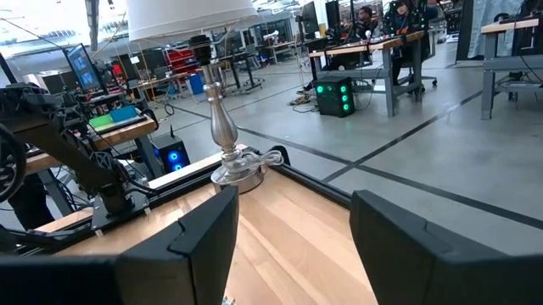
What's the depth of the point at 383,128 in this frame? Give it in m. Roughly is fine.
around 3.0 m
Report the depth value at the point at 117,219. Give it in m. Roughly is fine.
around 0.6 m
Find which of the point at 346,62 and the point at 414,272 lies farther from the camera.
the point at 346,62
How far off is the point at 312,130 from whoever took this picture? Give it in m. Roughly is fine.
around 3.4 m
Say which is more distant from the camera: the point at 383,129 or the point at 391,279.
the point at 383,129
